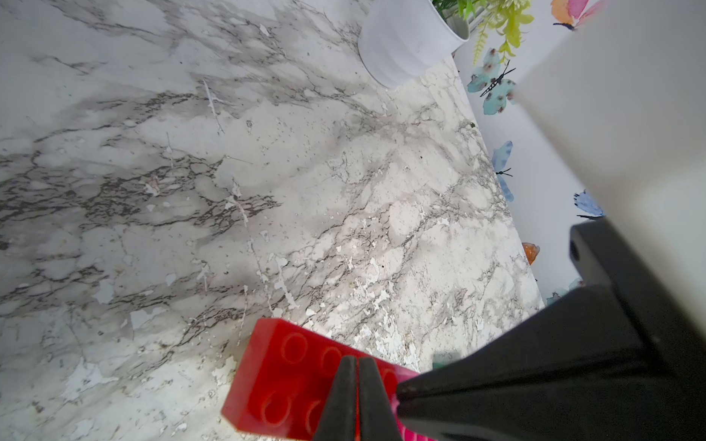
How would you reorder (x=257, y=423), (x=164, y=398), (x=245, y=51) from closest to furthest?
(x=257, y=423)
(x=164, y=398)
(x=245, y=51)

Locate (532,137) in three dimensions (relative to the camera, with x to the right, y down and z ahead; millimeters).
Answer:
(422, -182, 594)

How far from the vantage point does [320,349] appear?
3.72 inches

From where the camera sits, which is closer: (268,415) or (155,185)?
(268,415)

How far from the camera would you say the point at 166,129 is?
0.637 ft

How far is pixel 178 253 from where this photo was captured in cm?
17.7

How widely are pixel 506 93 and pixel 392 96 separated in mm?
391

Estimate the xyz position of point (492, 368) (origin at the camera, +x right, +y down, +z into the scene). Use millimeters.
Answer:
(42, 42, 75)

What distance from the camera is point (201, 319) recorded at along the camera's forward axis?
0.175m

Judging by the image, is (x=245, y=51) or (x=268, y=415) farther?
(x=245, y=51)

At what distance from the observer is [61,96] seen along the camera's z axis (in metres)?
0.163

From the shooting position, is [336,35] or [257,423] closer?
[257,423]

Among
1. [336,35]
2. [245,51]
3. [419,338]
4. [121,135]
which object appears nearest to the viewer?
[121,135]

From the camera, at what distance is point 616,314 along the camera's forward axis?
0.064 m

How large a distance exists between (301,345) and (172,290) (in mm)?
130

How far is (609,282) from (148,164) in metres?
0.248

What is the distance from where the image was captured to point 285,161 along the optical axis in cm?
25.1

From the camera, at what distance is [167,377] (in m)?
0.157

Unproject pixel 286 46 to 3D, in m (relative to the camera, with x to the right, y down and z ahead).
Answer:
(-0.076, -0.187, 0.294)

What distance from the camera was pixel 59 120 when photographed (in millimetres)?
159

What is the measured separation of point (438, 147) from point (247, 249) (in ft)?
1.221

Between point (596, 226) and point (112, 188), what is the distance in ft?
0.823

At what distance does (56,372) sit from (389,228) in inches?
11.07
